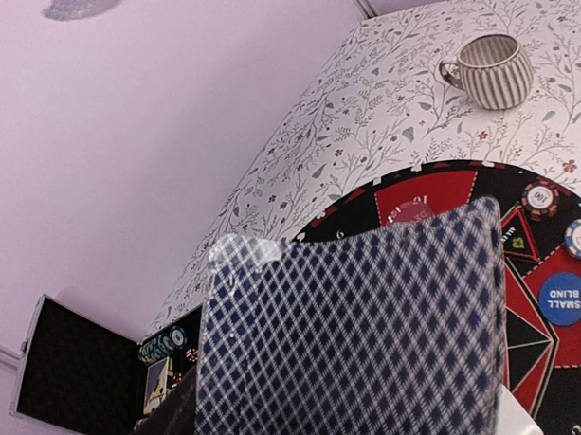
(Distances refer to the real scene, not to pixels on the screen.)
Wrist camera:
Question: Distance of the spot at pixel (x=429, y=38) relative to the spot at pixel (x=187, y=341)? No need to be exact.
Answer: 71 cm

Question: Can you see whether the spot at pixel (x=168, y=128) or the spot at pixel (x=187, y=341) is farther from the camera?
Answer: the spot at pixel (x=168, y=128)

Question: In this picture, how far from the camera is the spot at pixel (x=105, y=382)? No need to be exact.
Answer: 42 cm

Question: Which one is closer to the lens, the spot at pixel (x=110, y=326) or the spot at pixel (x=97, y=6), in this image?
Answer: the spot at pixel (x=97, y=6)

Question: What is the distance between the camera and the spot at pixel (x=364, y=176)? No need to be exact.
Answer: 45 cm

